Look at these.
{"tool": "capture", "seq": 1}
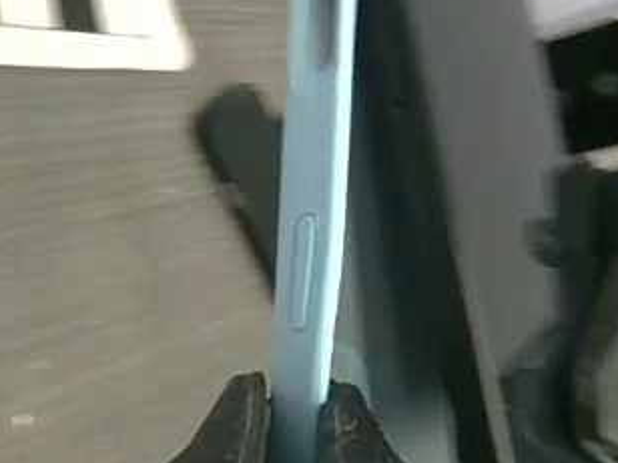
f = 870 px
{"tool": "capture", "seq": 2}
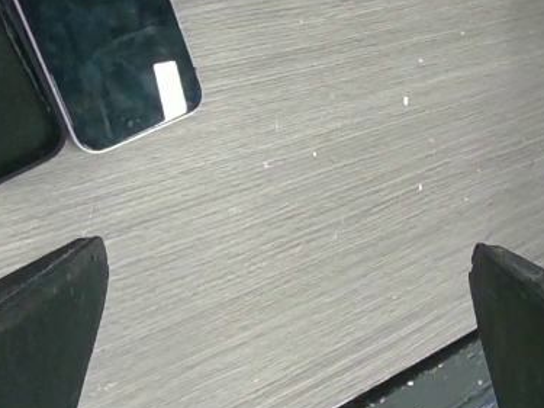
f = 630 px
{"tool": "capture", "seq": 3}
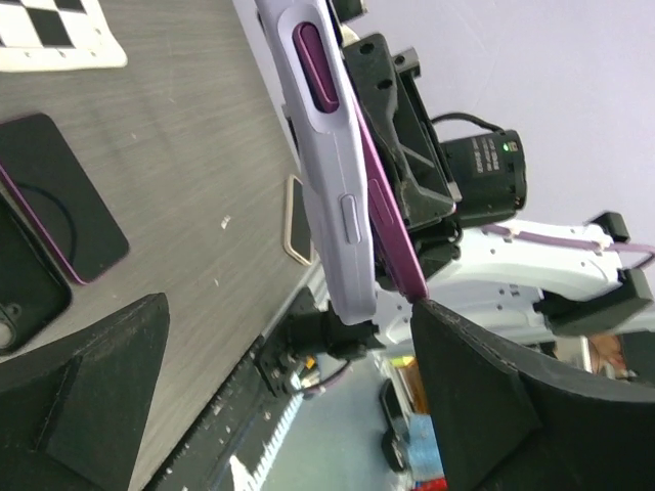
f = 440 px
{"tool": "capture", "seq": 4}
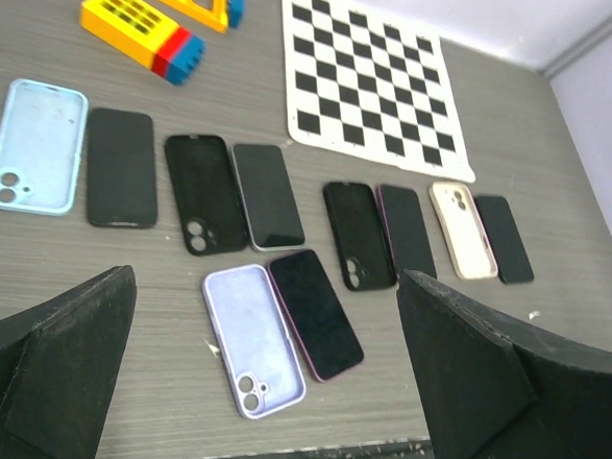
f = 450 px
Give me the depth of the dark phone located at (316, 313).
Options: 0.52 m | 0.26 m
0.52 m
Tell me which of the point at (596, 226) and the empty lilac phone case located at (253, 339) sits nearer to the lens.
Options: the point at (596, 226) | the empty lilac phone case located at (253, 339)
the empty lilac phone case located at (253, 339)
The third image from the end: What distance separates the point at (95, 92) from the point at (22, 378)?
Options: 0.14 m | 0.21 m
0.21 m
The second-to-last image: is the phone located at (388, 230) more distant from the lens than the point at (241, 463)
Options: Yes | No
No
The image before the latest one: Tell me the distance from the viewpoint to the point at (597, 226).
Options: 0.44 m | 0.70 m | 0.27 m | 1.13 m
0.44 m
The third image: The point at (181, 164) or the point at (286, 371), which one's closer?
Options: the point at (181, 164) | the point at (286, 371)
the point at (181, 164)
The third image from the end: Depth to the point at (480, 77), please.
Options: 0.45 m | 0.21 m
0.45 m
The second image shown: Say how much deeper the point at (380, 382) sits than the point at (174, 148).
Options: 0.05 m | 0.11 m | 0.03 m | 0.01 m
0.11 m
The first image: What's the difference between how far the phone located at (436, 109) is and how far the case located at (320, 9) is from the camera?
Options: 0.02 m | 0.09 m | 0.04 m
0.04 m
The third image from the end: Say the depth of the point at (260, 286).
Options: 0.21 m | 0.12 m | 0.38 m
0.38 m
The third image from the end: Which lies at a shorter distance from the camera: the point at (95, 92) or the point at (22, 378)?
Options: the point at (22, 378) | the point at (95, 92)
the point at (22, 378)
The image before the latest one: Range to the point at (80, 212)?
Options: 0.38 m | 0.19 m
0.38 m
